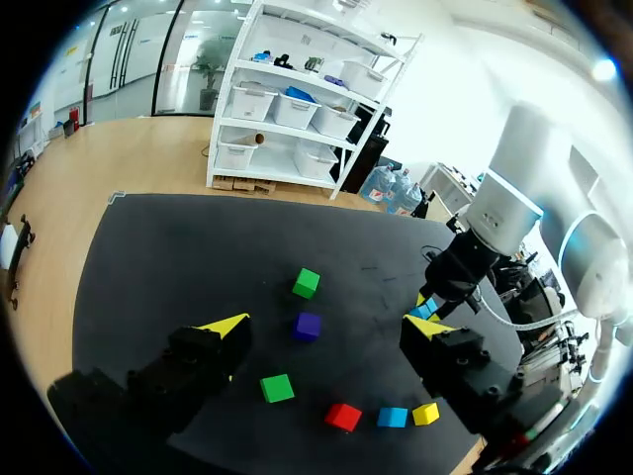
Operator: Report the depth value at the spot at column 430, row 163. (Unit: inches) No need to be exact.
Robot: About 104 in.
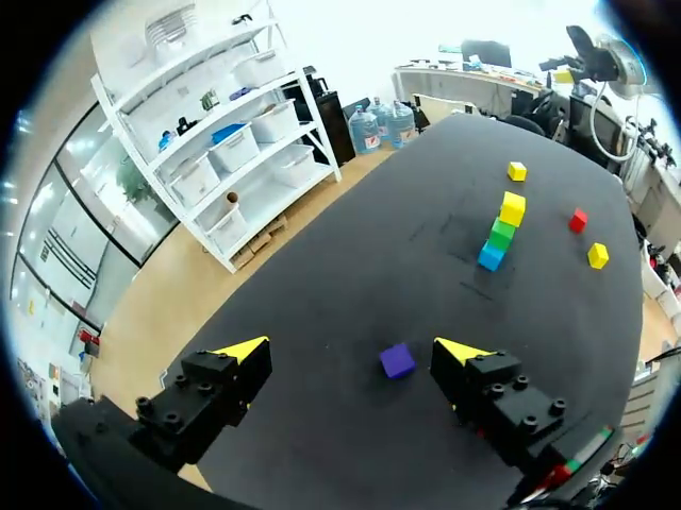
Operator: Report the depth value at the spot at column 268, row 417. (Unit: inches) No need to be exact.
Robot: About 9 in.
